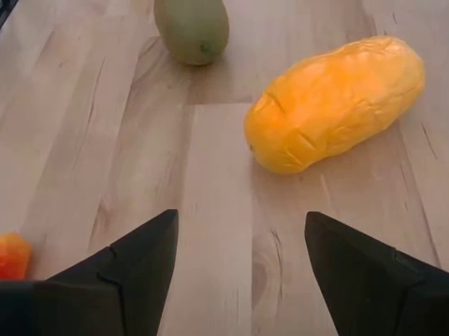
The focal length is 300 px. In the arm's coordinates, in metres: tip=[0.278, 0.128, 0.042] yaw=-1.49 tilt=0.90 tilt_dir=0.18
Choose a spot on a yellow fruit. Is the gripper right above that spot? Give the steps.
Yellow fruit: pixel (333, 101)
Where the gripper would land: (253, 260)
Error right in the picture ≈ 0.043 m
Error up in the picture ≈ 0.062 m
Picture right, in the arm's axes = (cos(yaw), sin(yaw)) = (cos(-1.49), sin(-1.49)) = (0.081, -0.997)
Picture up, in the arm's axes = (-sin(yaw), cos(yaw)) = (0.997, 0.081)
Move = error right × picture right + error up × picture up = 0.043 × (0.081, -0.997) + 0.062 × (0.997, 0.081) = (0.065, -0.038) m
Goal = tip + move = (0.278, 0.128) + (0.065, -0.038) = (0.343, 0.090) m
Length of the move = √(0.065² + (-0.038)²) = 0.075 m
Lined up (within 0.02 m)? 0.075 ≥ 0.02, so no
